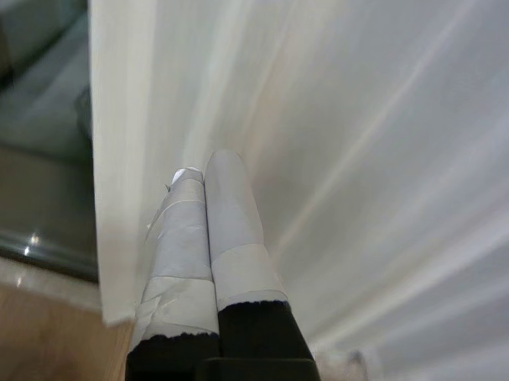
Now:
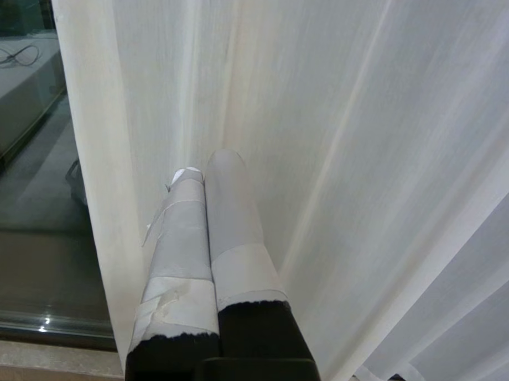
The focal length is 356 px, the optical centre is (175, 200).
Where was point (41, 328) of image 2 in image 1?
[28, 249]
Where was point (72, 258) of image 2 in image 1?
[69, 188]
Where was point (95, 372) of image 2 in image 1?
[76, 300]
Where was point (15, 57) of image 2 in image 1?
out of view
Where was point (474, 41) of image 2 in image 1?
out of view
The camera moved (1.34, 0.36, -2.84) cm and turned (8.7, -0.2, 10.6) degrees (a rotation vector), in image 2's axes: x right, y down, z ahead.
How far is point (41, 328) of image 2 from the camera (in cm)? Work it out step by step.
Same point in image 1: (28, 249)
Lens distortion: small
Corrected for the turn = (28, 249) rotated by (-8.7, 0.2, -10.6) degrees = (41, 333)
Parallax in y = 333 - 328 = 5 px, too small to triangulate
Depth ≈ 125.0 cm
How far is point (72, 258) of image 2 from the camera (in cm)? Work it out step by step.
Same point in image 1: (69, 188)
Lens distortion: small
Corrected for the turn = (69, 188) rotated by (-8.7, 0.2, -10.6) degrees = (74, 262)
Parallax in y = 262 - 258 = 4 px, too small to triangulate
Depth ≈ 102.5 cm
